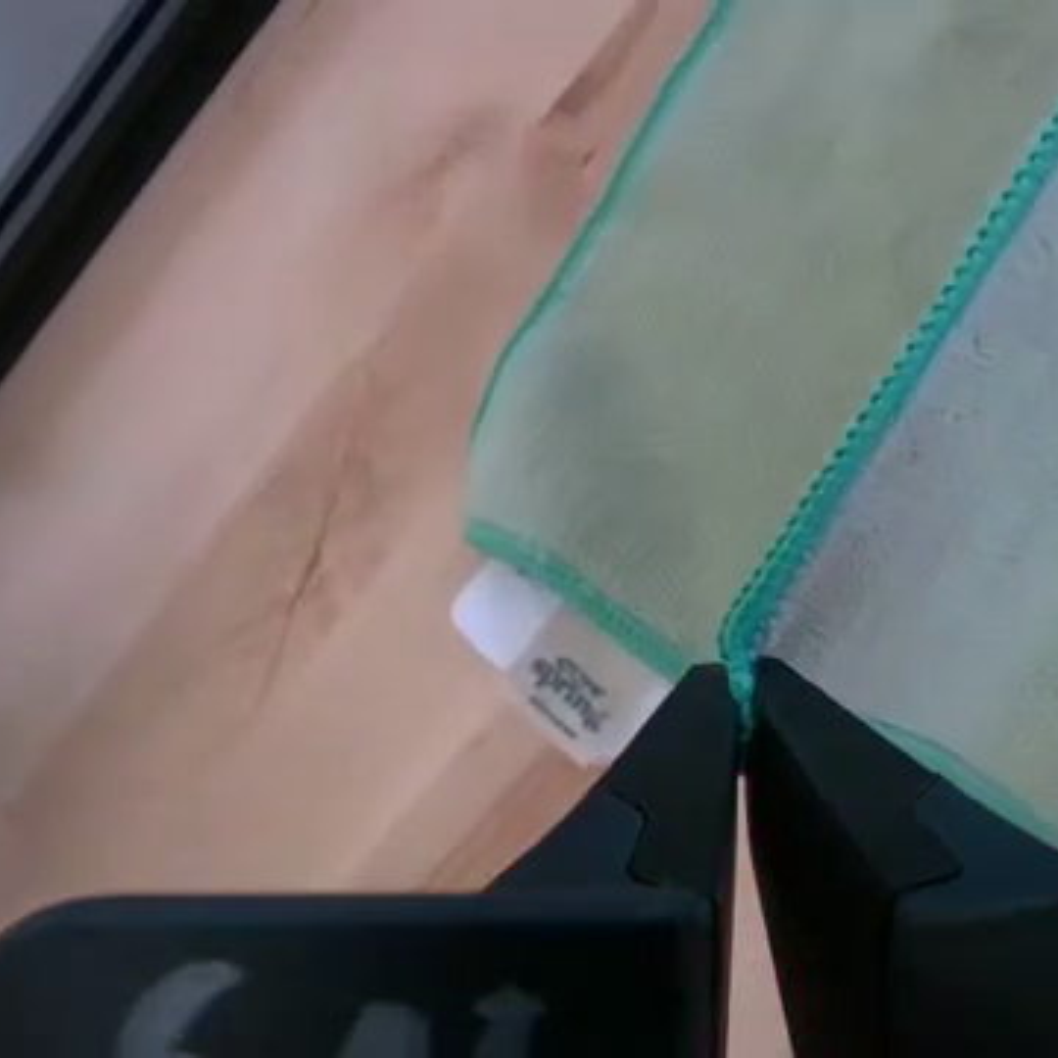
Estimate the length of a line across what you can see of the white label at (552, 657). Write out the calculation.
True span ~ 2.3 cm
Endpoints: (519, 700), (584, 617)
Apparent span = sqrt((584 - 519)**2 + (700 - 617)**2) = 105 px
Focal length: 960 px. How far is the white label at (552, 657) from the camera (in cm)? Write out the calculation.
Depth = focal length * true span / apparent span = 960 * 2.3 / 105 = 21.0 cm
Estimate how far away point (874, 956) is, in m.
0.062
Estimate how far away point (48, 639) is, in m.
0.254
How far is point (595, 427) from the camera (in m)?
0.204
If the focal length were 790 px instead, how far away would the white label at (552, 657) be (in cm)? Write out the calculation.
Depth = focal length * true span / apparent span = 790 * 2.3 / 105 = 17.3 cm
